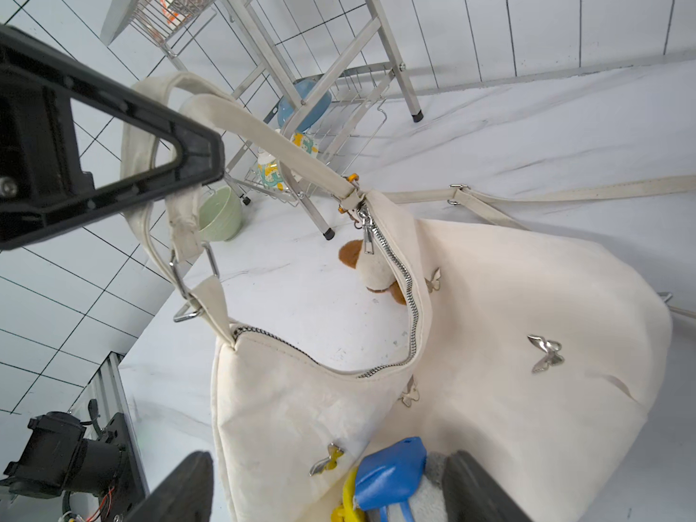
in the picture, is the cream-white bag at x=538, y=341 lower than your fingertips no
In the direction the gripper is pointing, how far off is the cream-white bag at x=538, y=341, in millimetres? 136
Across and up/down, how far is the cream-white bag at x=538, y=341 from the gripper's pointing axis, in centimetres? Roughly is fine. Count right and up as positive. +16, -5
